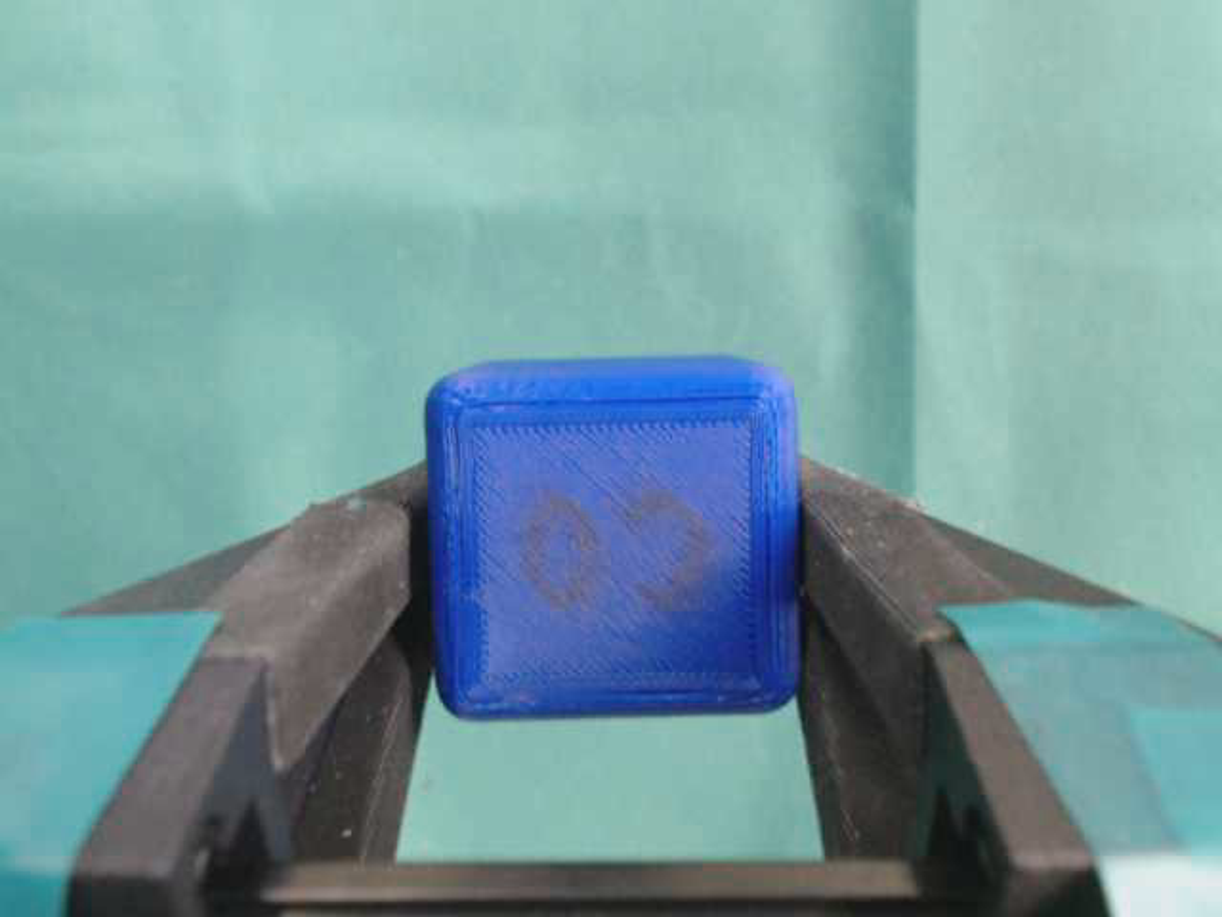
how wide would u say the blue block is approximately 40 millimetres
